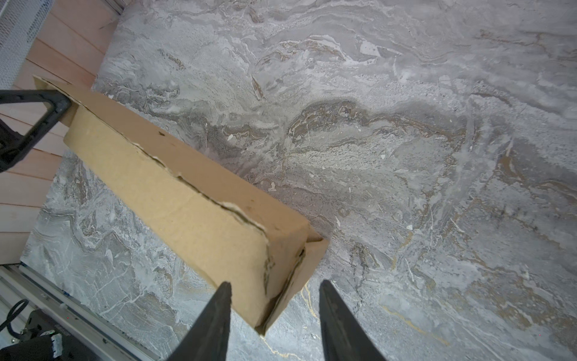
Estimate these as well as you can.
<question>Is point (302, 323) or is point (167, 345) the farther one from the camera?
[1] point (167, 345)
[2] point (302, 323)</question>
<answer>1</answer>
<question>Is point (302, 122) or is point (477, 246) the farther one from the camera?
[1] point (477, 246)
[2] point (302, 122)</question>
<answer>2</answer>
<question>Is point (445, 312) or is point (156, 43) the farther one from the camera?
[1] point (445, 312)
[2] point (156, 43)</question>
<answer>2</answer>
